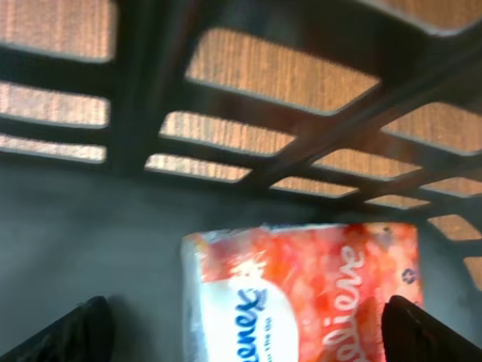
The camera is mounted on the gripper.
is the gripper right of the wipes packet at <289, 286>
No.
